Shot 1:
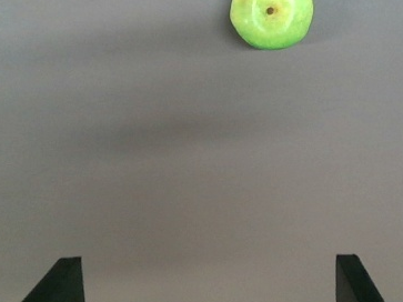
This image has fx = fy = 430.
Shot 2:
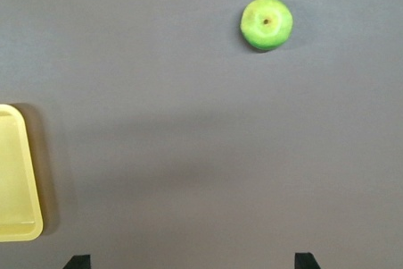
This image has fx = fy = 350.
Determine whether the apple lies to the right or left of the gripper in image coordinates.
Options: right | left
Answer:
right
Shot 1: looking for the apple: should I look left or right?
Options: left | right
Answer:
right
